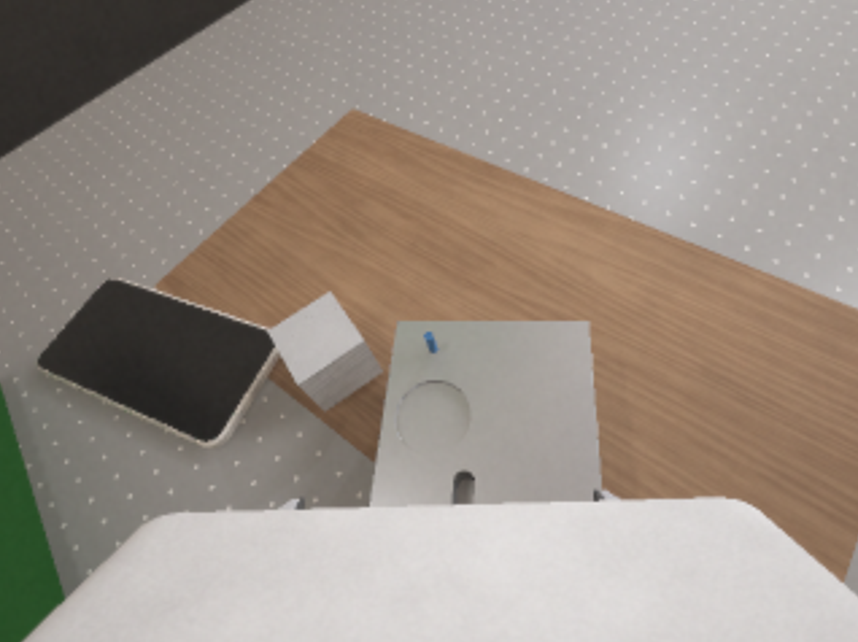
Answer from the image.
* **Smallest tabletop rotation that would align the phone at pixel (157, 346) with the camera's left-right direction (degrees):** 24
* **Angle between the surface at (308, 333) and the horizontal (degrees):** 0
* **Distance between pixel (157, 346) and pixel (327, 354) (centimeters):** 13.4
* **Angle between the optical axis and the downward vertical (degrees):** 31
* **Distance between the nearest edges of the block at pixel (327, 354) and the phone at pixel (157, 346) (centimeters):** 1.1
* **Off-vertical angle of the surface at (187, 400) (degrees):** 90
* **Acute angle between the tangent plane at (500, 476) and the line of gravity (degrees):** 90
